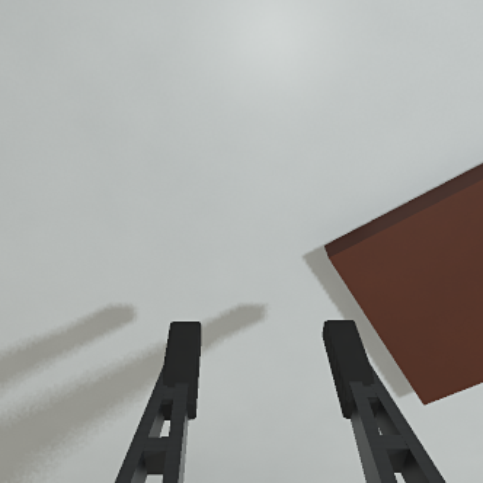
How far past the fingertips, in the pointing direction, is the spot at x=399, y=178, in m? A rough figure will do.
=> 0.03 m.
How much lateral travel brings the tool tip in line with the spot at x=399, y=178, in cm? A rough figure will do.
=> 4 cm to the right.
